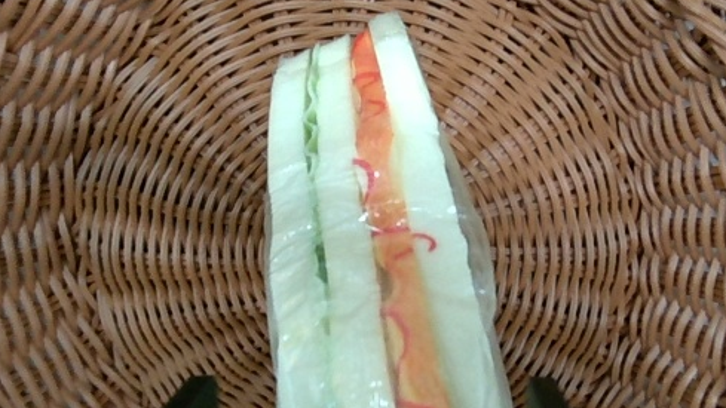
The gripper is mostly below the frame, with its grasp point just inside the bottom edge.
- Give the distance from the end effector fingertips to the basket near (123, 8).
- The gap is 15.3 centimetres.
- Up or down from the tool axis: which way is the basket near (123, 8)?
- You'd move up.
